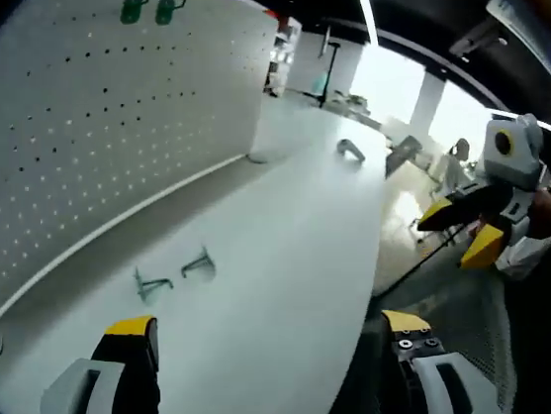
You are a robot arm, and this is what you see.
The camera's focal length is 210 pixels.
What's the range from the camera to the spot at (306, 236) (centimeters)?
34.7cm
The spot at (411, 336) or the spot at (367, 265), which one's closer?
the spot at (411, 336)
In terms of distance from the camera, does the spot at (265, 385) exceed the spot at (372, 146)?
no
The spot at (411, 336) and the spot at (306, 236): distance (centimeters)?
28.2cm
